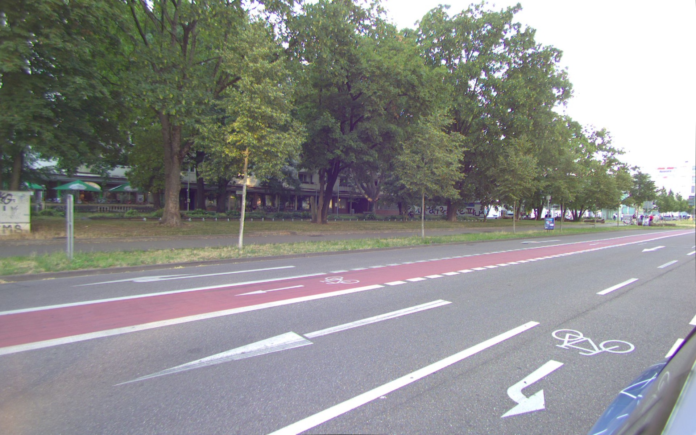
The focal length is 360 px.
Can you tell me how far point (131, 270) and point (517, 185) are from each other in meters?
24.1

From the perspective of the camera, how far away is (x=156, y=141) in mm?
18949

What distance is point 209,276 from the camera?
8.32 meters

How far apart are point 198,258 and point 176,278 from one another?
7.91 feet

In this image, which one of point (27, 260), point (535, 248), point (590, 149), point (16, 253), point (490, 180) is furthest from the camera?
point (590, 149)

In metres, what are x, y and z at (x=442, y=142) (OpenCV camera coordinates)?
(5.21, -3.57, 18.84)

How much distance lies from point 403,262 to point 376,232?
36.3 feet

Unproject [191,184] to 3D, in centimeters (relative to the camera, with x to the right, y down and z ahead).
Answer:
(-2118, -389, 5025)

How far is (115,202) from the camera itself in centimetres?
4466

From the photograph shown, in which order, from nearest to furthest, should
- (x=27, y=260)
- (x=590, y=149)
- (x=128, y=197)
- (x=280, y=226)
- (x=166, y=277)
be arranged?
(x=166, y=277) → (x=27, y=260) → (x=280, y=226) → (x=128, y=197) → (x=590, y=149)

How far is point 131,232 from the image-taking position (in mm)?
14925

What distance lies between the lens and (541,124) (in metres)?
29.2

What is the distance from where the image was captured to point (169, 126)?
1807 cm

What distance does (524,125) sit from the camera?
2601 centimetres

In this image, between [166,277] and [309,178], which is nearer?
[166,277]

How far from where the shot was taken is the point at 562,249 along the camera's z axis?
50.8 feet

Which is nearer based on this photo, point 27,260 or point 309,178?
point 27,260

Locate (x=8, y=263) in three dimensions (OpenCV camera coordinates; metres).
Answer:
(-7.70, 1.10, 8.27)

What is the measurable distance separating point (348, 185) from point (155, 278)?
2351 inches

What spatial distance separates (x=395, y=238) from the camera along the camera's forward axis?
61.1ft

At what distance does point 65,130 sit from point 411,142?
17170 millimetres

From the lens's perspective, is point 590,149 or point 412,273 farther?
point 590,149

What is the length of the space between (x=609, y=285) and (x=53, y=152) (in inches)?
590
